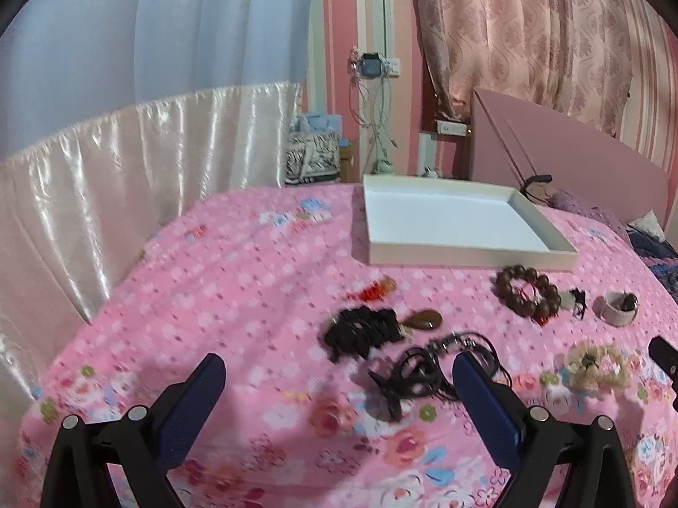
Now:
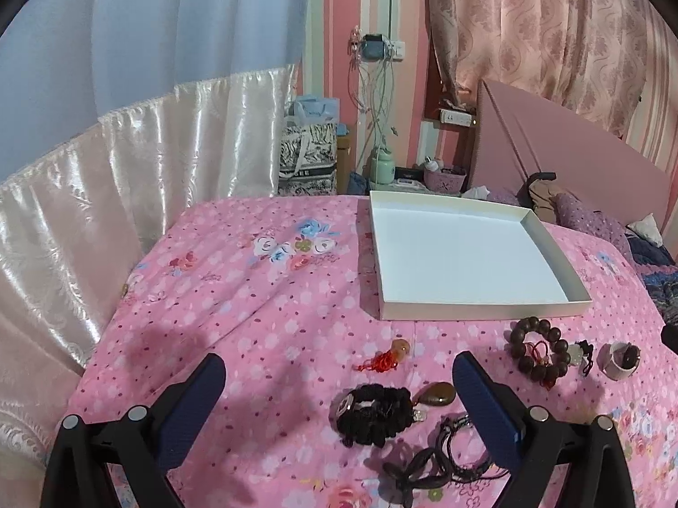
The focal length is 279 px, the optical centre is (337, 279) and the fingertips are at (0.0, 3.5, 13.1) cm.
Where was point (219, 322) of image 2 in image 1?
[225, 267]
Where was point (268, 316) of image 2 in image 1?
[268, 257]
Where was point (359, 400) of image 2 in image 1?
[346, 318]
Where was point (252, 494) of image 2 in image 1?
[233, 406]
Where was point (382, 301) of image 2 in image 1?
[370, 247]
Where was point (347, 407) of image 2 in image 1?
[334, 322]
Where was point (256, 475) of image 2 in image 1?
[240, 385]
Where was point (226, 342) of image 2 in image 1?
[229, 278]
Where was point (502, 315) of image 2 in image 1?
[486, 262]
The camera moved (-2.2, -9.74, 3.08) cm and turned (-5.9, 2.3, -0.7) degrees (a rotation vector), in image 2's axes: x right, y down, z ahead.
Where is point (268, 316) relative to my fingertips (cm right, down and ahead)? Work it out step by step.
Match in image 1: (268, 257)
Lens distortion: small
With the camera's turn undone = (268, 257) rotated by (5.9, -2.3, 0.7) degrees = (255, 226)
Parallax in y = 226 − 316 = -90 px
Pixels from centre = 226 − 279 = -53 px
Depth = (focal length × move down − pixels from centre × move ahead) ÷ parallax = (279 × (-9.74) − (-53) × 3.08) ÷ (-90) = (-2717.46 − (-163.24)) ÷ (-90) = -2554.22 ÷ (-90) = 28.4 cm
Right of the camera ≈ -7.2 cm
Down from the camera ≈ 3.9 cm
Offset = (right, down, depth) − fingertips = (-7.2, 3.9, 28.4) − (0.0, 3.5, 13.1) = (-7.2, 0.4, 15.3) cm
Is that point where the fingertips would close? no
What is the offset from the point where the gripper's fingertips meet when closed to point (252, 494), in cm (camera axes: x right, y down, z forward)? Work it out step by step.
Match in image 1: (233, 406)
Lens distortion: too large to triangulate
Depth ≈ 17.1 cm
Right of the camera ≈ -7.0 cm
Down from the camera ≈ 17.8 cm
Offset = (right, down, depth) − fingertips = (-7.0, 17.8, 17.1) − (0.0, 3.5, 13.1) = (-7.0, 14.3, 4.0) cm
Is that point where the fingertips would close? no
